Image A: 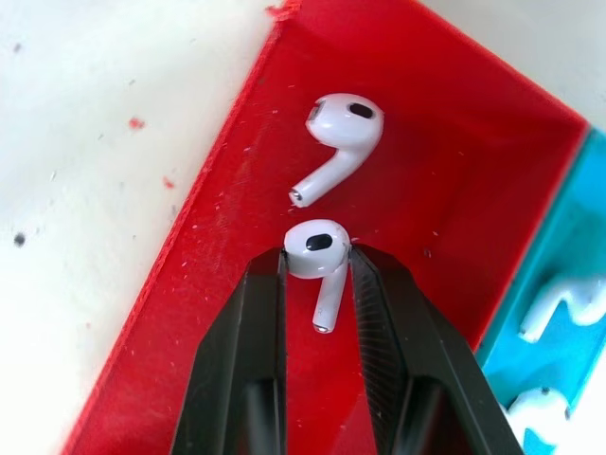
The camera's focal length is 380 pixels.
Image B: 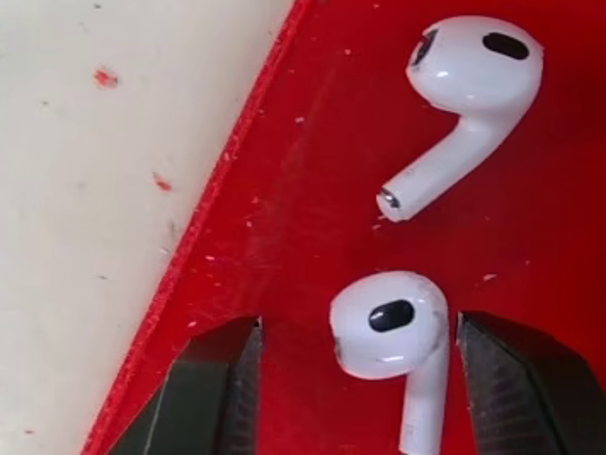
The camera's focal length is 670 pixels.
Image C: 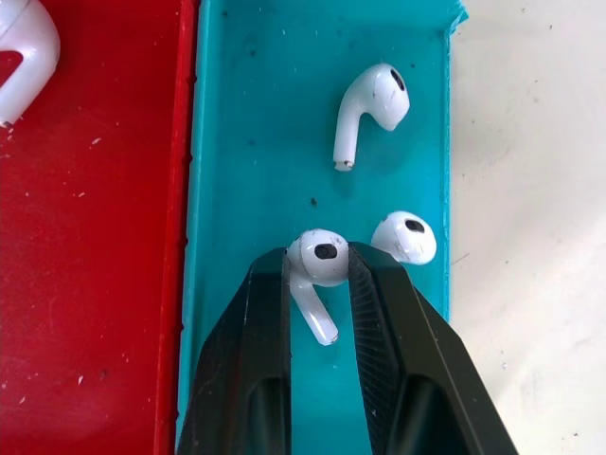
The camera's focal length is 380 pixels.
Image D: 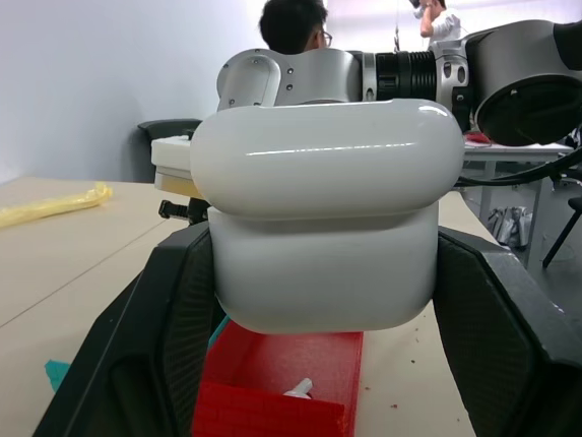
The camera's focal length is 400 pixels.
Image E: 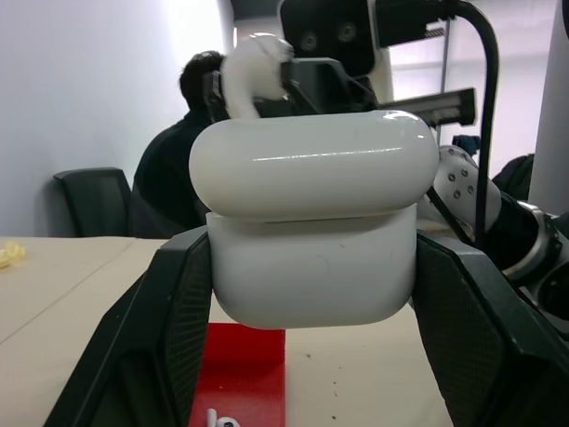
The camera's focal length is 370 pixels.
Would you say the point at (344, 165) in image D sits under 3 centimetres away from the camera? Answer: no
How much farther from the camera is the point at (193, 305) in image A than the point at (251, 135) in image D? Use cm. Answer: 3.7 centimetres
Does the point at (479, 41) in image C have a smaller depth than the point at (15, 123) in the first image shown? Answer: no
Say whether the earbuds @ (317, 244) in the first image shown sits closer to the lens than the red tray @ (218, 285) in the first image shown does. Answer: yes
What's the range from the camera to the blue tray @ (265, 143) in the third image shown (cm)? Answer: 12.1 centimetres
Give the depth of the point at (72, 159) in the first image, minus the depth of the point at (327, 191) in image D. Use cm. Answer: 3.2 centimetres
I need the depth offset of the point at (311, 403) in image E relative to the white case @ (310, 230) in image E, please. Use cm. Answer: 19.1 centimetres
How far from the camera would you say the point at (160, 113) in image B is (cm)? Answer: 11.4 centimetres
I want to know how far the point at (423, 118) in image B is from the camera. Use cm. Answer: 11.5 centimetres
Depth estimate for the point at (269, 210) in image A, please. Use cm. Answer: 11.2 centimetres
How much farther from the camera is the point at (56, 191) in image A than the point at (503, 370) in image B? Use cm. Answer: 2.7 centimetres
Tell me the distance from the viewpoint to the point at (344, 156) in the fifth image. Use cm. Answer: 7.4 centimetres
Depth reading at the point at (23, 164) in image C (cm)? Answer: 11.5 centimetres
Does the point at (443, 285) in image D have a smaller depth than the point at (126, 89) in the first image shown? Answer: yes
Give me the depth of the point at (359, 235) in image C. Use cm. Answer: 12.3 centimetres
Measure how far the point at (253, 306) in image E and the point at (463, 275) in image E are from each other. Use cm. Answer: 4.6 centimetres
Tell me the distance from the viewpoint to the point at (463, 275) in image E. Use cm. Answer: 7.0 centimetres
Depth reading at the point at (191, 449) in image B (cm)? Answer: 6.5 centimetres
